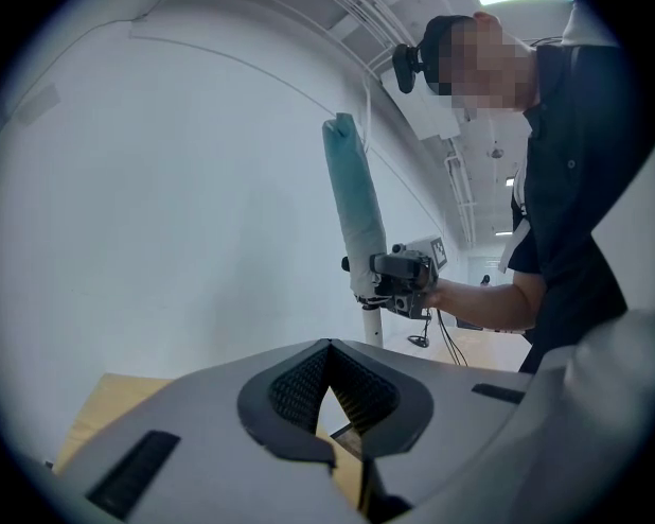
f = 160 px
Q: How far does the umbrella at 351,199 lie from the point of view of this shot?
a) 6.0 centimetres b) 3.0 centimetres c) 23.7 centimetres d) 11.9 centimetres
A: c)
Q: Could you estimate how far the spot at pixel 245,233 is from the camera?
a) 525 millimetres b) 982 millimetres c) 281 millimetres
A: a)
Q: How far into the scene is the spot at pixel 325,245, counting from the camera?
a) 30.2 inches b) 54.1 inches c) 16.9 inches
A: a)
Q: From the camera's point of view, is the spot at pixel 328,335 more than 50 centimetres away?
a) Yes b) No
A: a)
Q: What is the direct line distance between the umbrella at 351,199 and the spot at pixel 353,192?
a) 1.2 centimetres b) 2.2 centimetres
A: a)
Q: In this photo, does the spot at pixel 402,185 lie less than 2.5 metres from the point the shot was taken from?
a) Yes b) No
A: a)
